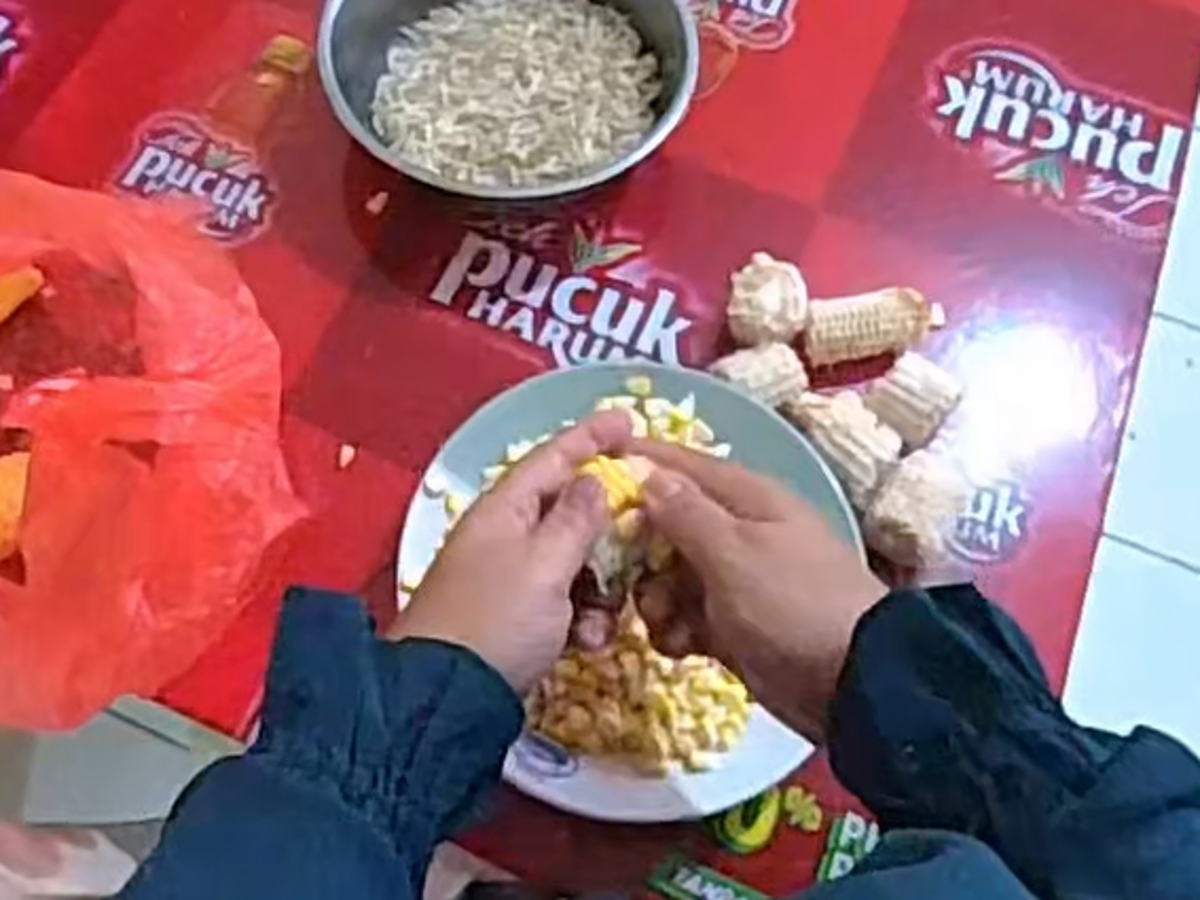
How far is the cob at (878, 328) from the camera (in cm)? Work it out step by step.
Edge pixels: (801, 338), (937, 314)
Actual span ≈ 7.2 cm
Span in the image = sqrt((937 - 801)^2 + (338 - 314)^2) = 138 px
Focal length ≈ 1300 px
Distance from the camera = focal length * actual span / span in the image = 1300 * 7.2 / 138 = 67.8 cm
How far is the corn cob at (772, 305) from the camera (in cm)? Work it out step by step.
Edge pixels: (762, 252), (762, 345)
Actual span ≈ 4.8 cm
Span in the image = 345 - 252 = 93 px
Distance from the camera = focal length * actual span / span in the image = 1300 * 4.8 / 93 = 67.1 cm
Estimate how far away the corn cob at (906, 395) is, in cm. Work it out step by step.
Edge pixels: (870, 380), (928, 444)
Actual span ≈ 4.3 cm
Span in the image = sqrt((928 - 870)^2 + (444 - 380)^2) = 86 px
Distance from the camera = focal length * actual span / span in the image = 1300 * 4.3 / 86 = 65.0 cm
